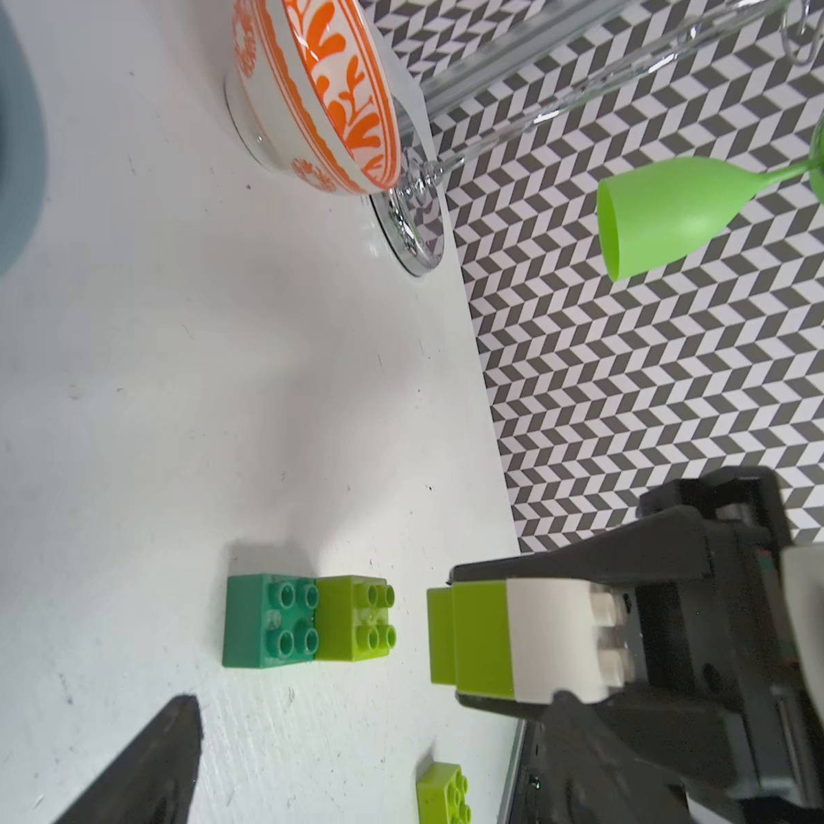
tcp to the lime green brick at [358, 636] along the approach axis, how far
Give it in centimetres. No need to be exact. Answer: Close to 8 centimetres.
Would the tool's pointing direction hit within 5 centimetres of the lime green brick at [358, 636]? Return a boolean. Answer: False
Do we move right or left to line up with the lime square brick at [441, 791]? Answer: Right, as far as I can tell.
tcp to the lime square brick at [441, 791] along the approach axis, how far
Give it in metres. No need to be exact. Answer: Roughly 0.10 metres ahead of the tips.
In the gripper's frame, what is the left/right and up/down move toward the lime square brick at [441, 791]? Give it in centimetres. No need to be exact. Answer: Shift 5 centimetres right and 21 centimetres down.
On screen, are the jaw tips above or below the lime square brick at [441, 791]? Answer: The jaw tips appear above the lime square brick at [441, 791] in the camera image.
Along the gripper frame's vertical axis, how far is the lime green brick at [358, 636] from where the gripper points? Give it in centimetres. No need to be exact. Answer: It's 7 centimetres down in the gripper's frame.
